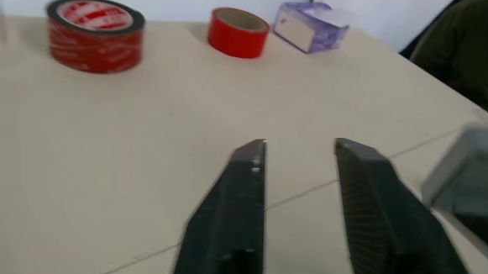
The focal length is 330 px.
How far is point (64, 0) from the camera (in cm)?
39.3
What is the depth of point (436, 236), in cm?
6.1
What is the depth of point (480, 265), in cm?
30.7
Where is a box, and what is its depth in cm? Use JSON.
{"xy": [312, 27], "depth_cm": 59.3}
